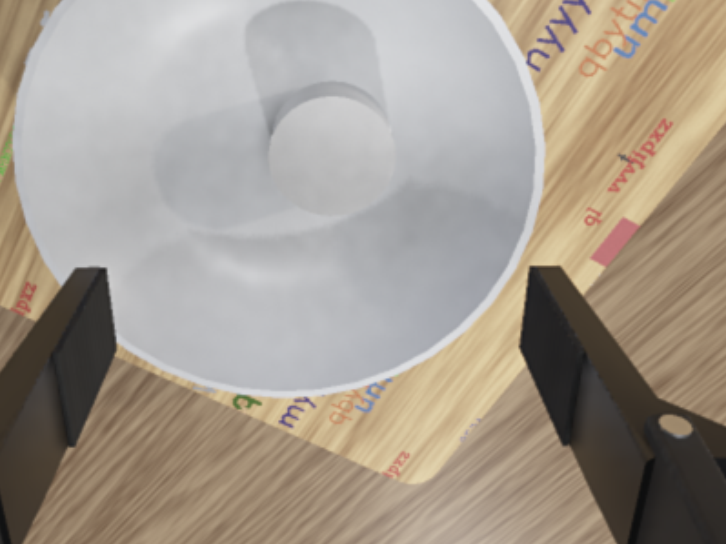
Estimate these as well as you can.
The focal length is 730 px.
The bowl seen at (x=197, y=115) lies to the gripper's left.
Distance from the claw tips to pixel (x=253, y=168) is estimated at 12 cm.
Counting only the direction the gripper points, the bowl seen at (x=197, y=115) is ahead of the jaw tips by 11 cm.
